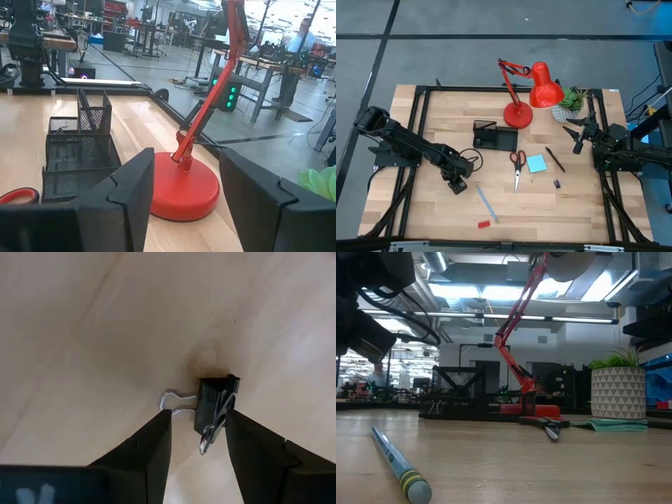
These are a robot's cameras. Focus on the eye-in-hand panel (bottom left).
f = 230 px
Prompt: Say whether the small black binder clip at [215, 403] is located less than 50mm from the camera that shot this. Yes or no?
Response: No.

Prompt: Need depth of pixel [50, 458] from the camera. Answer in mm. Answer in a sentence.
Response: Measured from the camera, pixel [50, 458] is 117mm away.

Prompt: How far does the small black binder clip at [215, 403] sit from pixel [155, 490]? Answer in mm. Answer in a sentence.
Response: distance from pixel [155, 490] to the small black binder clip at [215, 403] is roughly 53mm

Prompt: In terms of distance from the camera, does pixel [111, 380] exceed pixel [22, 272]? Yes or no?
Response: Yes.

